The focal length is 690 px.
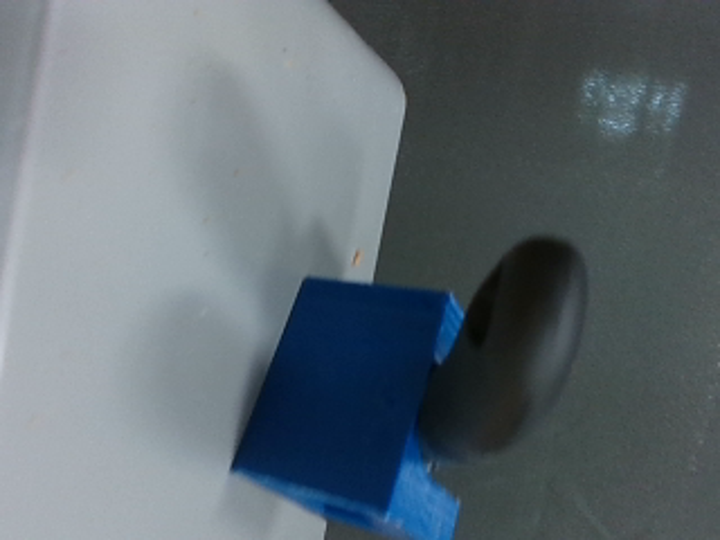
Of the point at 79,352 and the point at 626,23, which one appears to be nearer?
the point at 79,352

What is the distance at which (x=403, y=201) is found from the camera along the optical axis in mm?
404

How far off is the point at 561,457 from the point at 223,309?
0.289m

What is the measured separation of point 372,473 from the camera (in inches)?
5.48

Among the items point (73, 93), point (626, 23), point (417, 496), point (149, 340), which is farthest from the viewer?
point (626, 23)

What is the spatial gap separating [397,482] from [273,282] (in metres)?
0.052

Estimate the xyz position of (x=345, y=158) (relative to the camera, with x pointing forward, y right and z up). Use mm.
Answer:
(191, -7, 30)

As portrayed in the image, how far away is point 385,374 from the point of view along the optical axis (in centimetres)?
15.0

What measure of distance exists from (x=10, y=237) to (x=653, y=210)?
1.125ft

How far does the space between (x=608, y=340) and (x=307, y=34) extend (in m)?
0.278

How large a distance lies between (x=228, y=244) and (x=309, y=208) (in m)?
0.041

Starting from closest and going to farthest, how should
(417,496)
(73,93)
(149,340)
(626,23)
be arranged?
(73,93) → (149,340) → (417,496) → (626,23)

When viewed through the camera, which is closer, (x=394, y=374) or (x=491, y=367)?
(x=491, y=367)

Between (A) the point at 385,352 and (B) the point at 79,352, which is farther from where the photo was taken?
(A) the point at 385,352

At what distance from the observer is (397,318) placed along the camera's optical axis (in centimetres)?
15.8

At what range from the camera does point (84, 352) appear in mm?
98

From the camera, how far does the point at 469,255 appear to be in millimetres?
394

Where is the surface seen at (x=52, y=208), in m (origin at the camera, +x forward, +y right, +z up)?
(0.087, -0.040, 0.007)

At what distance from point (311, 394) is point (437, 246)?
0.828 feet

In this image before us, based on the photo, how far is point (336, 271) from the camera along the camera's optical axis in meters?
0.202

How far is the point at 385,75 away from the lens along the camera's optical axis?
21.8 centimetres

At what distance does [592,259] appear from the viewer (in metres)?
0.374

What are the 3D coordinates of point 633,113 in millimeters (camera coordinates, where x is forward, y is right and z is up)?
(368, 140, 82)
